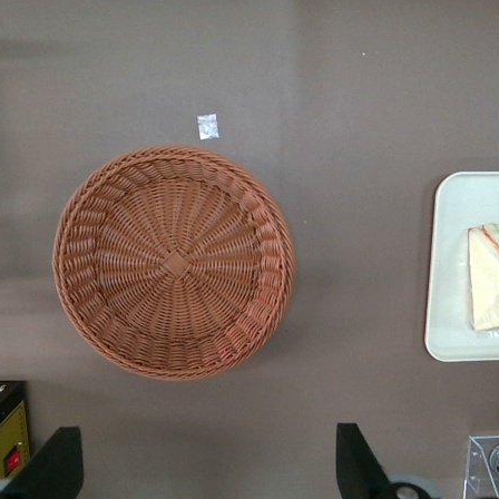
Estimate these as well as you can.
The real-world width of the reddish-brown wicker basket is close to 29.2 centimeters.
